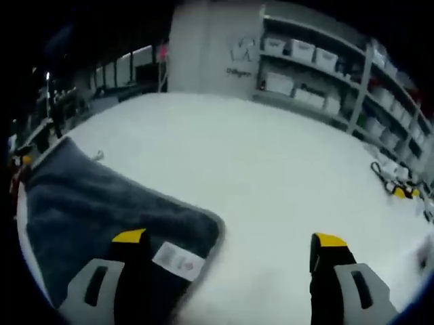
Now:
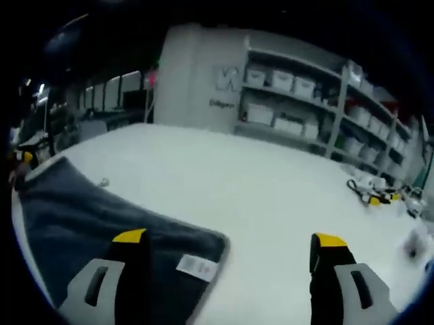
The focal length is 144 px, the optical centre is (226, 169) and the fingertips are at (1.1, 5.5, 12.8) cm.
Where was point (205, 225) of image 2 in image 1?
[197, 201]
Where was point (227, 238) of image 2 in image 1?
[222, 222]
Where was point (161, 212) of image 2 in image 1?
[150, 186]
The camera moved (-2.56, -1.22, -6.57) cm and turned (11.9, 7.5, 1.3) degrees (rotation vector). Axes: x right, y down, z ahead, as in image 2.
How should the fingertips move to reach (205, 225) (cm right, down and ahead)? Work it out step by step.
In image 1: (197, 201)
Lens distortion: small
With the camera's turn undone = (197, 201) rotated by (-11.9, -7.5, -1.3) degrees = (175, 237)
Disparity in x = 175 - 205 = -30 px
Pixels from centre = 175 - 226 = -51 px
Depth = (focal length * move right - pixels from centre * move ahead) / disparity = (144 * (-2.56) - (-51) * (-6.57)) / (-30) = (-368.64 - 335.07) / (-30) = -703.71 / (-30) = 23.5 cm
Right of the camera ≈ -3.7 cm
Down from the camera ≈ 9.7 cm
Offset = (right, down, depth) - fingertips = (-3.7, 9.7, 23.5) - (1.1, 5.5, 12.8) = (-4.8, 4.2, 10.7) cm
If I closed now, would that point be between the fingertips? no
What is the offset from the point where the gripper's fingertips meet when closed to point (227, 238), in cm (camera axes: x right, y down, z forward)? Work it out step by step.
In image 1: (222, 222)
Lens distortion: too large to triangulate
Depth ≈ 22.0 cm
Right of the camera ≈ 0.2 cm
Down from the camera ≈ 11.5 cm
Offset = (right, down, depth) - fingertips = (0.2, 11.5, 22.0) - (1.1, 5.5, 12.8) = (-0.9, 6.0, 9.2) cm
If I closed now, would that point be between the fingertips? no
